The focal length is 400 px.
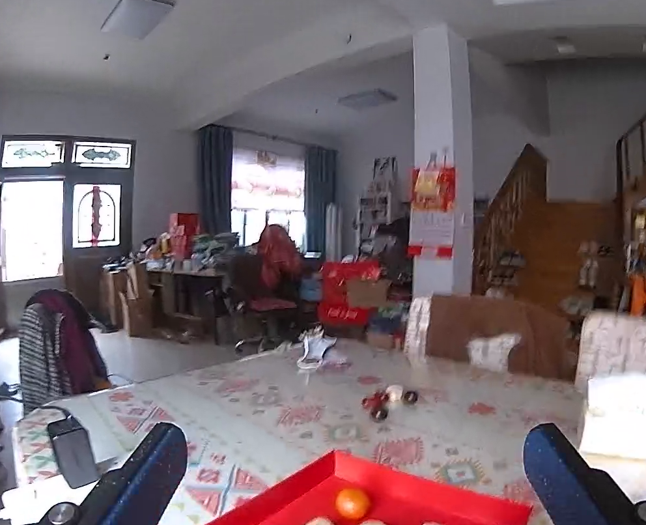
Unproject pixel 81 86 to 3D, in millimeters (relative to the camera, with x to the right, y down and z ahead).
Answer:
(-3232, -2418, 4257)

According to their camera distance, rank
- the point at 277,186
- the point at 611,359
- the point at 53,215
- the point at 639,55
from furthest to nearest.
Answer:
the point at 277,186 > the point at 53,215 > the point at 639,55 > the point at 611,359

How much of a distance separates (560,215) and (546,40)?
2.007 m

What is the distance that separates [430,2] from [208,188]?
4.376m

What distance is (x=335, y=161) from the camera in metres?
7.700

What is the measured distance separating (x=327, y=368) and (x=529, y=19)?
2.981 meters

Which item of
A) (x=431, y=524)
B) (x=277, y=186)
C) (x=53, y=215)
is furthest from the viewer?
(x=277, y=186)

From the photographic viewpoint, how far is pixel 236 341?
12.040ft

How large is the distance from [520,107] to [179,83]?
4.394 meters

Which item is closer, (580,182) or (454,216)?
(454,216)

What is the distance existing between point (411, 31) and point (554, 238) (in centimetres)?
254.4

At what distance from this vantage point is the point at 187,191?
18.920 ft

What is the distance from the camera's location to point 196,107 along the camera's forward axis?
16.705ft

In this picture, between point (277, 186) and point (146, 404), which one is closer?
point (146, 404)

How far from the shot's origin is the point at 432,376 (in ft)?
2.548

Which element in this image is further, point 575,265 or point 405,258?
point 575,265

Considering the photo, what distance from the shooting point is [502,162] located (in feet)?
16.838

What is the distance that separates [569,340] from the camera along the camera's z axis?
89.8 centimetres

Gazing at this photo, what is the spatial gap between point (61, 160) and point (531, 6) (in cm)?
532.1

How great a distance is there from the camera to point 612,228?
340.7 centimetres

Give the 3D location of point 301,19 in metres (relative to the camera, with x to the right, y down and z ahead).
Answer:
(-0.255, -2.423, 3.463)

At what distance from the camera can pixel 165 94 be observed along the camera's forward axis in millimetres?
5196

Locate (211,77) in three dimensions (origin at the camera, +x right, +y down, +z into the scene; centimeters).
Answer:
(-150.3, -248.4, 481.9)
